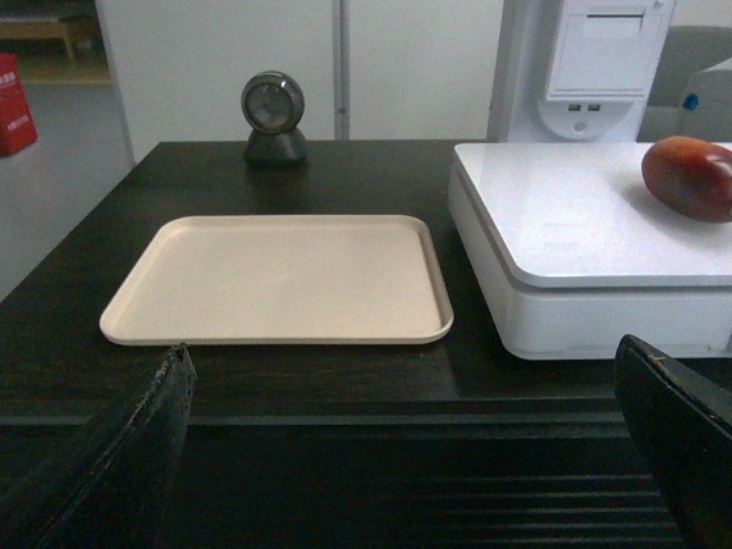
Report the depth value at the mango.
Answer: 0.399 m from the camera.
Work out how far left or right the mango is from the claw.
Answer: It comes to 0.259 m to the right.
